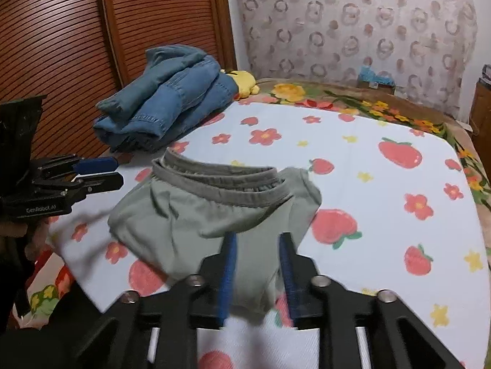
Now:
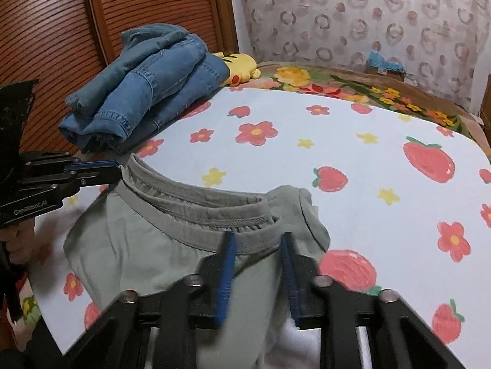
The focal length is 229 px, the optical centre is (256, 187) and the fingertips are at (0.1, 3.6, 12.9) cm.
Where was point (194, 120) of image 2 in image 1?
[213, 127]
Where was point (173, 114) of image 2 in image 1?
[195, 122]
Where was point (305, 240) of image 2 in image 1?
[305, 197]
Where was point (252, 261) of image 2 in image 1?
[271, 210]
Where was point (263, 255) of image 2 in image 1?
[278, 204]
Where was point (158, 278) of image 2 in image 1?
[201, 229]
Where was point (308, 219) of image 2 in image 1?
[306, 183]
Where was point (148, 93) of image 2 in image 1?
[179, 103]
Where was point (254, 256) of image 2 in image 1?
[272, 206]
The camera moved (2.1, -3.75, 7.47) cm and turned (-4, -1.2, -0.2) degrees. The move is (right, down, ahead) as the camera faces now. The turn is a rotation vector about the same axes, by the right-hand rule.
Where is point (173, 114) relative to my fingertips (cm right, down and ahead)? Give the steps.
Match in image 1: (195, 122)
Lens distortion: too large to triangulate
Depth by eye: about 31.2 cm
Right of the camera: about -12.3 cm
Down from the camera: about -10.7 cm
From the fingertips = (right, down, depth) - fingertips = (-12.3, -10.7, 31.2) - (0.1, 3.6, 12.9) = (-12.4, -14.3, 18.3) cm
Between the fingers? no
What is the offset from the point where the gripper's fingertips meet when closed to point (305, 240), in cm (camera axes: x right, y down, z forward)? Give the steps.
Match in image 1: (305, 197)
Lens distortion: small
Corrected for the turn = (305, 197) rotated by (4, 1.2, 0.2) degrees = (310, 181)
Disparity in y = 181 - 240 = -59 px
Pixels from centre = 181 - 187 = -6 px
Depth = (focal length * move down - pixels from centre * move ahead) / disparity = (229 * (-3.75) - (-6) * 7.47) / (-59) = (-858.75 - (-44.82)) / (-59) = -813.93 / (-59) = 13.8 cm
Right of the camera: about 3.1 cm
Down from the camera: about 3.3 cm
From the fingertips = (right, down, depth) - fingertips = (3.1, 3.3, 13.8) - (0.1, 3.6, 12.9) = (3.0, -0.3, 0.9) cm
Between the fingers? maybe
